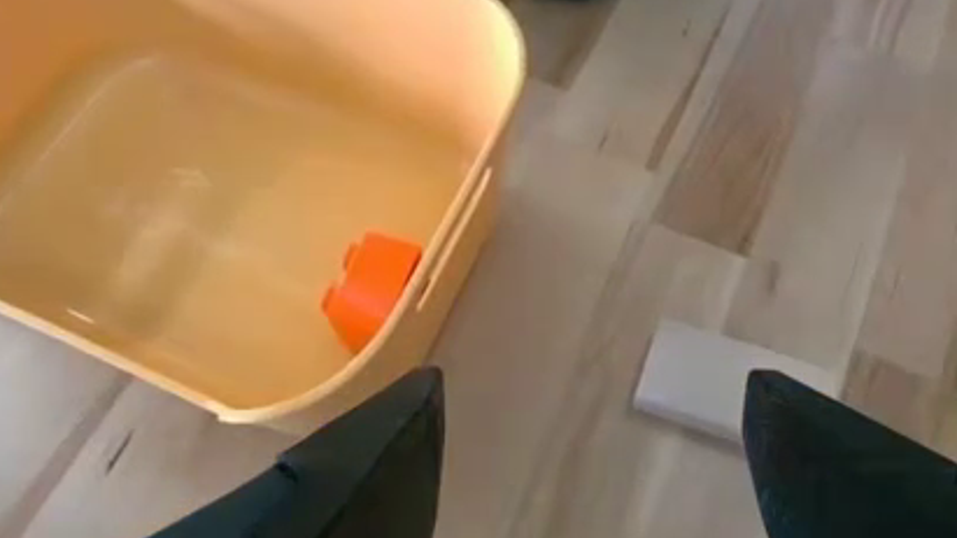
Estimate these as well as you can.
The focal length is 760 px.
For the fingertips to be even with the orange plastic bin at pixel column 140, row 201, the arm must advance 180 mm.
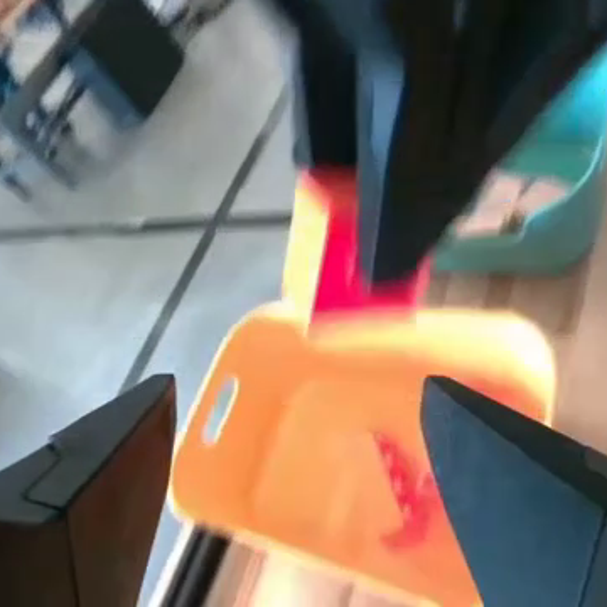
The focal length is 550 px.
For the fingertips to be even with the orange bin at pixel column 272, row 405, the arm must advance 251 mm.
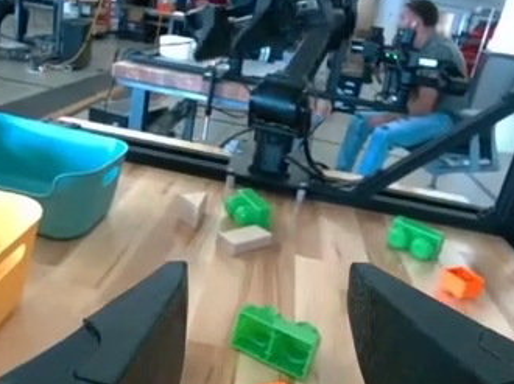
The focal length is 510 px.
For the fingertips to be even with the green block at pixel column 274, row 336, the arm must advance 228 mm.
